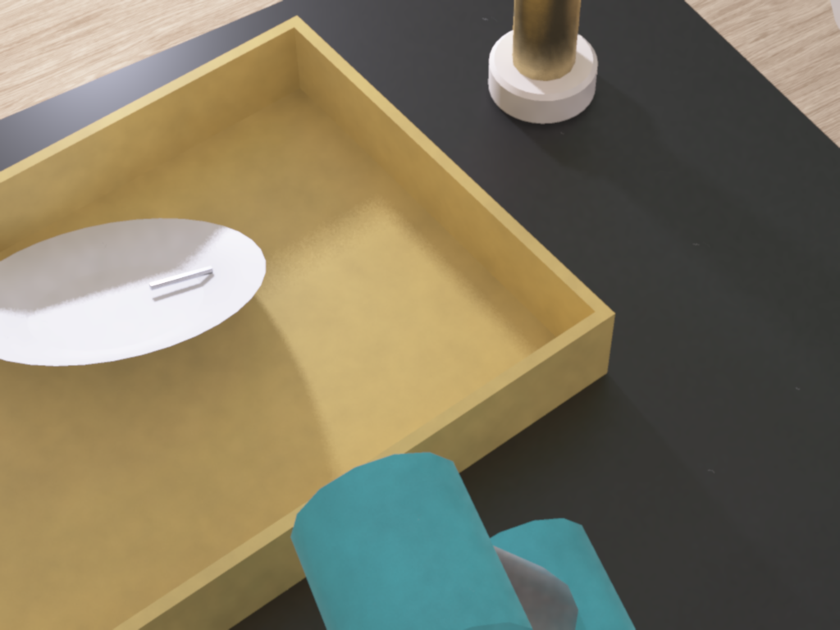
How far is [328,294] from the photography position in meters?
1.311

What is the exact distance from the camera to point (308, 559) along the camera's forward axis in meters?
0.872

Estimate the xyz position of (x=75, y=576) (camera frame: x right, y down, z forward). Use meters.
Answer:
(-0.241, 0.183, 1.164)

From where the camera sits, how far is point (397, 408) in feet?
4.086

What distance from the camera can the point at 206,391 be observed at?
1256 millimetres

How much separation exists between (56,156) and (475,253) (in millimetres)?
340

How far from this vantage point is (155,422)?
1.241 metres

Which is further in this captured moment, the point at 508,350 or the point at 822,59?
the point at 822,59

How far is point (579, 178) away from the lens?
1385 millimetres

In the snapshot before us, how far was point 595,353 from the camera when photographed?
4.035ft

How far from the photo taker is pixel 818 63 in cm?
245.2

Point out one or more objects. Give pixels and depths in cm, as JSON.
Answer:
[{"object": "plate", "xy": [111, 294], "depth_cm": 128.2}]

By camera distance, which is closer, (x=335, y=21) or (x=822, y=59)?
(x=335, y=21)

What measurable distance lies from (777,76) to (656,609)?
1450 millimetres

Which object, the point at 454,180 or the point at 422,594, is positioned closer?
the point at 422,594

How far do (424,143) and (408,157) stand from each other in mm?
30

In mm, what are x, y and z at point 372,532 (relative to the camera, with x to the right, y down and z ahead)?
(-24, 111, 843)

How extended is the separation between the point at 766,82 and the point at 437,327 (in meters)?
0.392
